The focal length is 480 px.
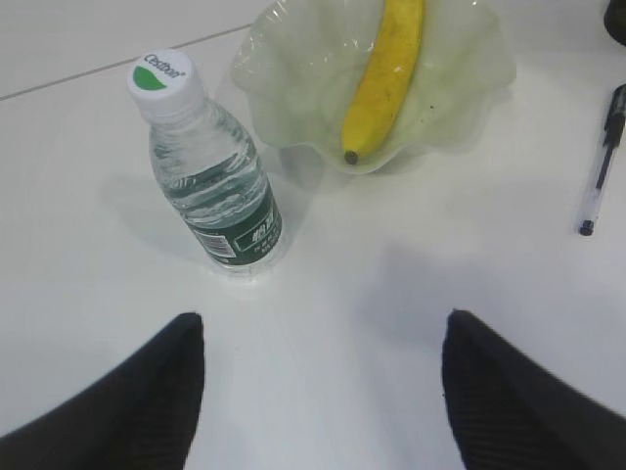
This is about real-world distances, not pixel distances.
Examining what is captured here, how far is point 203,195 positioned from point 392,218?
6.30 inches

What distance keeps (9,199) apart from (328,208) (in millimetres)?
276

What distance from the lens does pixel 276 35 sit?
420 mm

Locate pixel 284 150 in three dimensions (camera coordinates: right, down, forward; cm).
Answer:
(-2.6, -5.9, 41.0)

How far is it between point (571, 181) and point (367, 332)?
0.194 meters

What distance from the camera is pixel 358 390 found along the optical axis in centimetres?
30.6

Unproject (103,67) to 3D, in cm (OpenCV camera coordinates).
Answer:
(-21.4, -15.4, 49.3)

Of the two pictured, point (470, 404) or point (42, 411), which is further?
point (42, 411)

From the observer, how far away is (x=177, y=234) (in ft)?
1.243

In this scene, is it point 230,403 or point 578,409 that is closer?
point 578,409

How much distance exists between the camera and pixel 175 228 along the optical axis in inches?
15.03

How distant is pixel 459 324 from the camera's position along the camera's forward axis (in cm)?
10.8

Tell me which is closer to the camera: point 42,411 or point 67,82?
point 42,411

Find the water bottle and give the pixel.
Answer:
(209, 176)

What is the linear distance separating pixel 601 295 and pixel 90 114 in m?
0.449

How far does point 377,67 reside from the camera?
0.398 m

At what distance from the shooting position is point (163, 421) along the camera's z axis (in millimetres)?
93

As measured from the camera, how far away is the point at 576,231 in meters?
0.345
